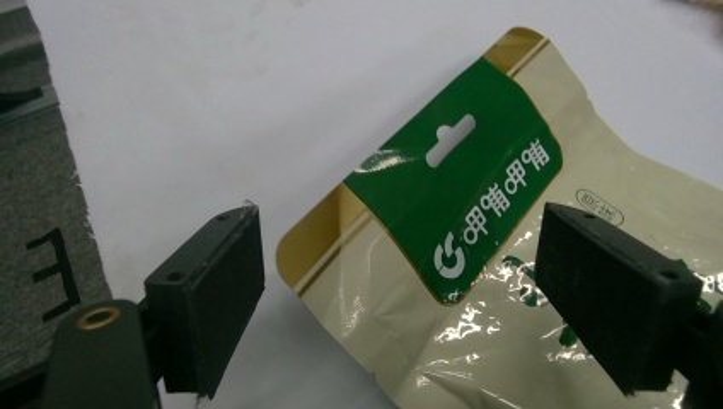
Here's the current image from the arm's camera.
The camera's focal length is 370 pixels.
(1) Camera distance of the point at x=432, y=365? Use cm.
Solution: about 10.5 centimeters
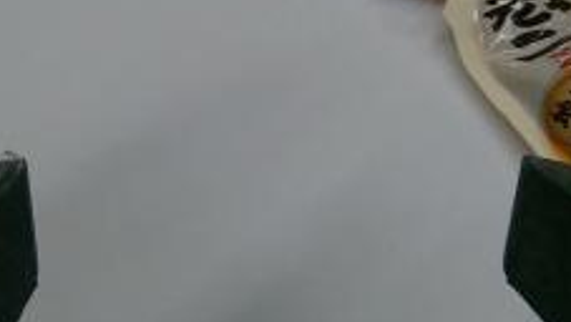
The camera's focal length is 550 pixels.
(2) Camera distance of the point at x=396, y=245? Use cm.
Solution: about 16.2 centimeters
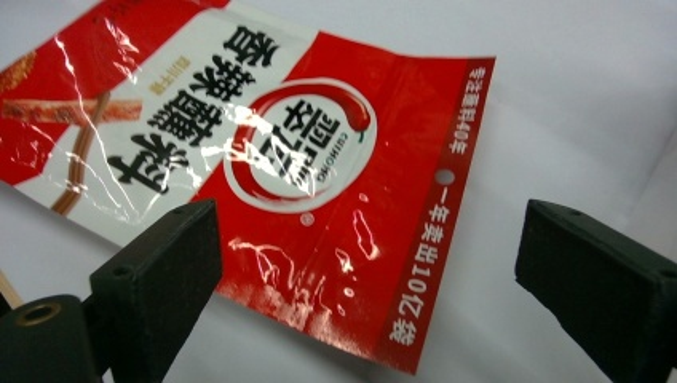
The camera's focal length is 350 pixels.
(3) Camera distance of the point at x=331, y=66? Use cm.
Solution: about 19.0 centimeters
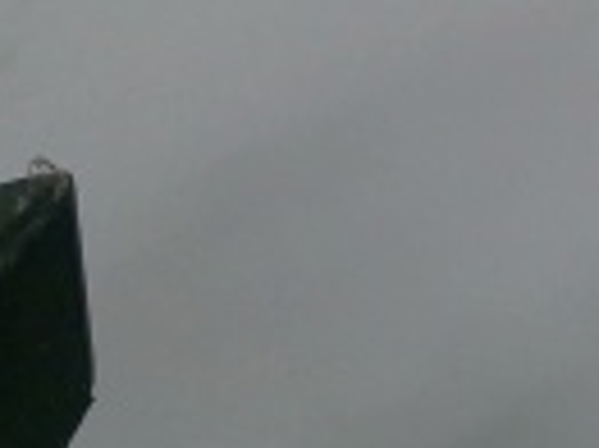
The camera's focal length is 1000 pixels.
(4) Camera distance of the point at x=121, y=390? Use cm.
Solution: about 16.9 centimeters
